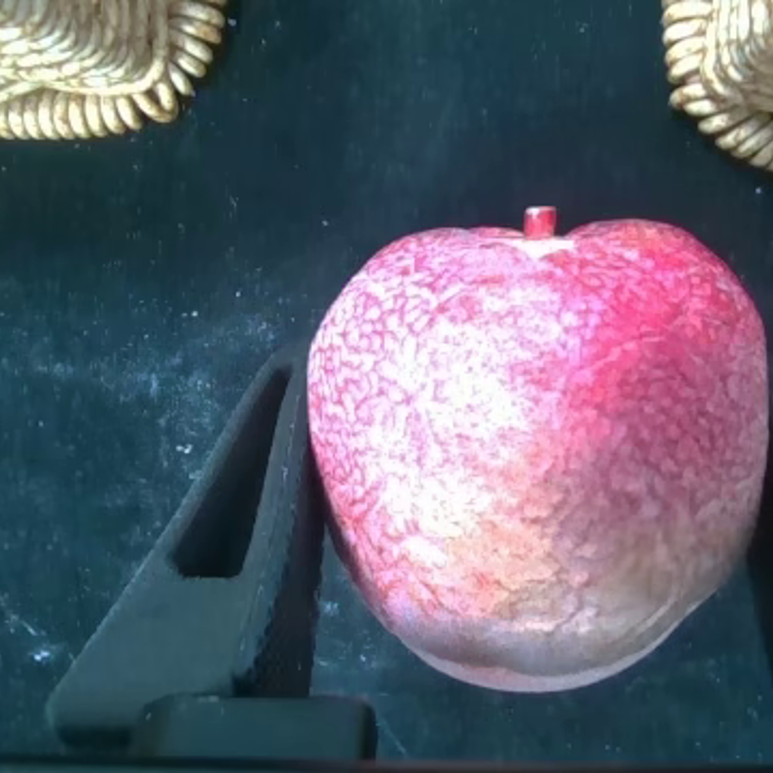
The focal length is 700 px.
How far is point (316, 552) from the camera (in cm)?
10.2
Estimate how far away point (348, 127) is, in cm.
12.7
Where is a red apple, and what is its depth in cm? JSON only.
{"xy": [537, 398], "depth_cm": 7.9}
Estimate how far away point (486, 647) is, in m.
0.089
